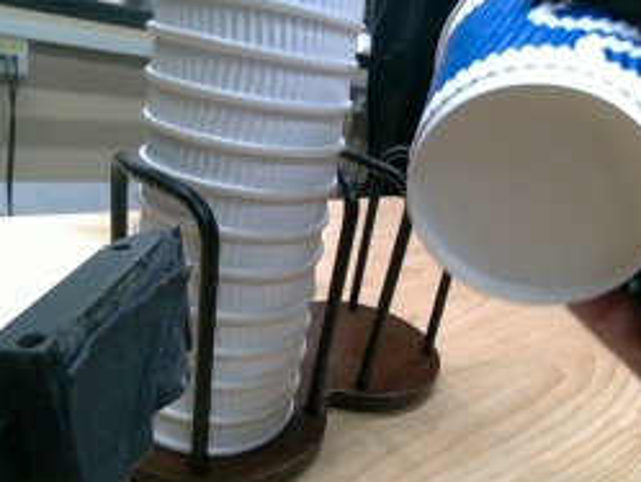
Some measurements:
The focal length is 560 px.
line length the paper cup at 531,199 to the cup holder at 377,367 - 22.3 centimeters.
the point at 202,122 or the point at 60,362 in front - The point at 60,362.
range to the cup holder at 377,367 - 32.4 centimeters.
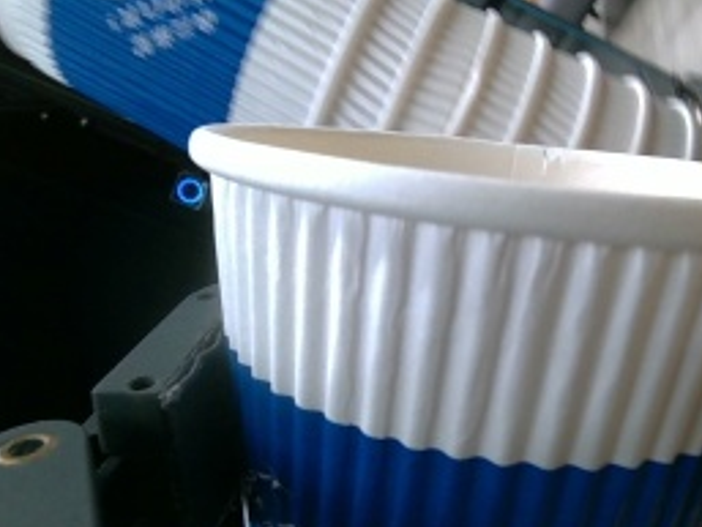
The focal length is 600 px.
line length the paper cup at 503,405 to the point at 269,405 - 2.7 centimeters.
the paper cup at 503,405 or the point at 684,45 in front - The paper cup at 503,405.
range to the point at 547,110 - 14.6 centimeters.
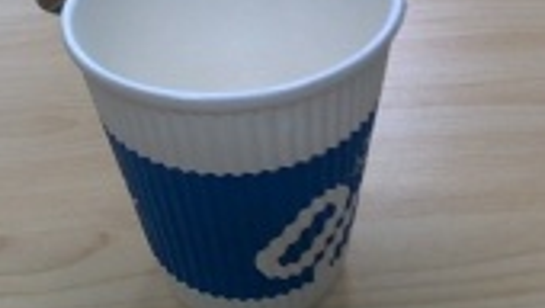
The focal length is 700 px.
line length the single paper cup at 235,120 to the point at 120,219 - 10.9 centimeters.
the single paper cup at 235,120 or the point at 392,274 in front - The single paper cup at 235,120.
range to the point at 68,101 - 27.9 centimeters.
